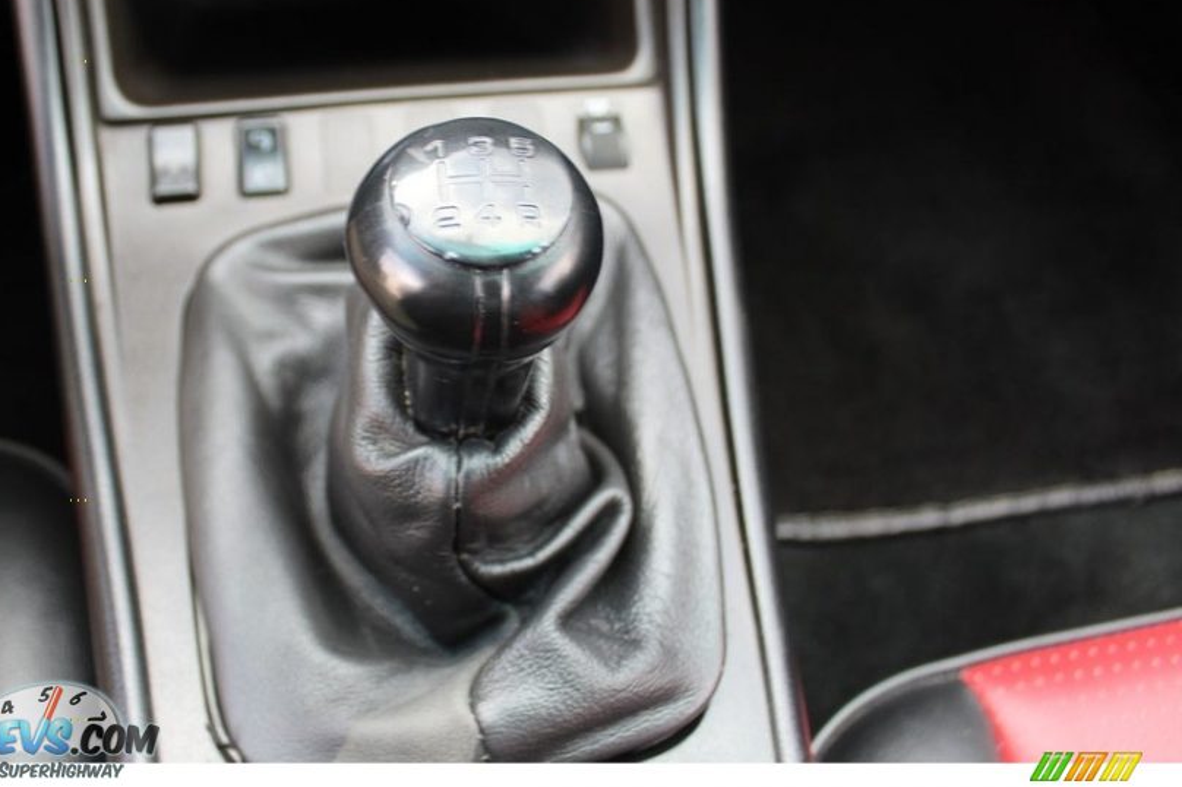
farther one between the point at (800, 569) and the black leather shift boot near (441, 528): the point at (800, 569)
estimated depth of the open storage compartment near (366, 8): 27 in
the center console near (258, 171) depth: 26 in
depth to the shift lever near (474, 262): 18 in
the point at (748, 482) distance from viewpoint: 24 in
deeper of the point at (291, 391) and the point at (1024, 522): the point at (1024, 522)
the black leather shift boot near (441, 528)–the open storage compartment near (366, 8) distance: 9 in
